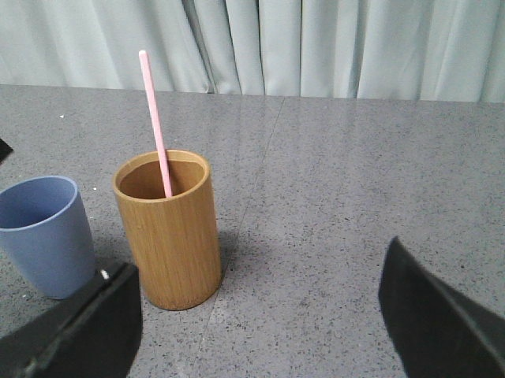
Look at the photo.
**Question:** The gripper needs to line up with the bamboo cup @ (170, 231); what side-to-side move does that take? Reply in plain English.
**Answer:** The off-center distance of the bamboo cup @ (170, 231) from the gripper centerline is 68 millimetres to the left.

**Question:** Say whether the arm needs to shift left or right to align with the blue cup @ (46, 239). Reply in plain English.
**Answer:** Relative to the end effector, the blue cup @ (46, 239) falls on the left.

